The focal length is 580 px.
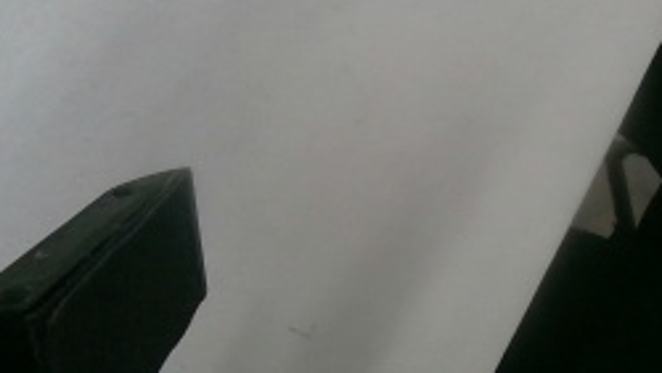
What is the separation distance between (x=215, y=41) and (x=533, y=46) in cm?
10.2

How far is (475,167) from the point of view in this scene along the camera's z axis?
0.602 ft

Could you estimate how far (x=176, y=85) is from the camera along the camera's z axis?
0.586 feet

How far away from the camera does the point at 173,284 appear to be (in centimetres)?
8.8

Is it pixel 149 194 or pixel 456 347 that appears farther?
pixel 456 347

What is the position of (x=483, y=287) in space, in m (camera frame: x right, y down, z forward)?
(0.050, 0.033, 0.184)

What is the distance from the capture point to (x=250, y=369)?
0.182 m

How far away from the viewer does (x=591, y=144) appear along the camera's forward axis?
185 mm

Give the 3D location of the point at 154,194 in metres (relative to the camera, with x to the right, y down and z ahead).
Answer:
(-0.024, 0.001, 0.084)

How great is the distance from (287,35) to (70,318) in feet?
0.430

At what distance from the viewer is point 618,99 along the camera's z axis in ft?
0.607

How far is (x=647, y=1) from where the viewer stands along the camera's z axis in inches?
7.27

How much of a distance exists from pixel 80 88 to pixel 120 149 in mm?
21

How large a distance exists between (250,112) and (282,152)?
0.015 metres

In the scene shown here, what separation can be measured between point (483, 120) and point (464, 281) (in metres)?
0.053

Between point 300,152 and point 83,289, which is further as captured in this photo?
point 300,152

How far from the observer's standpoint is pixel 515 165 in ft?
0.604

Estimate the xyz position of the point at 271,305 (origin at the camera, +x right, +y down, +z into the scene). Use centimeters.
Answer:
(-1.7, 3.6, 18.2)

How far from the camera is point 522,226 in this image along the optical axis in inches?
7.27

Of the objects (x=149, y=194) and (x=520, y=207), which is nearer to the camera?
(x=149, y=194)

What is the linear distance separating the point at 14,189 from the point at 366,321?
0.110 m
